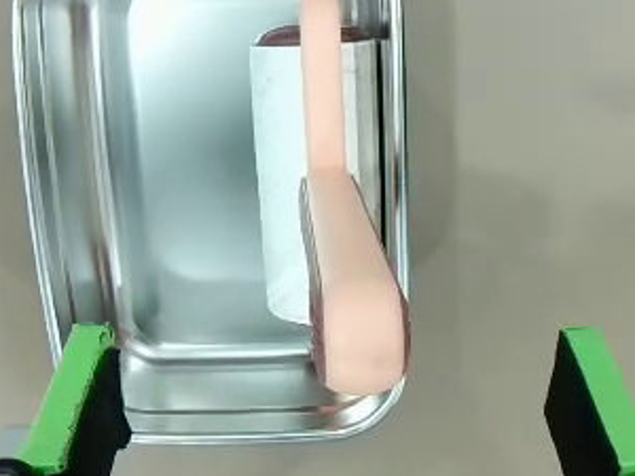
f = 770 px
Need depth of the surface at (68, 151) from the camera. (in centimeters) 28 cm
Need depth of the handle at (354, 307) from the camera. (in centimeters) 14 cm
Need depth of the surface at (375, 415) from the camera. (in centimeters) 27 cm
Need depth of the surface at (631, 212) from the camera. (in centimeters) 31 cm
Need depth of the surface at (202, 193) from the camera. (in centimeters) 31 cm
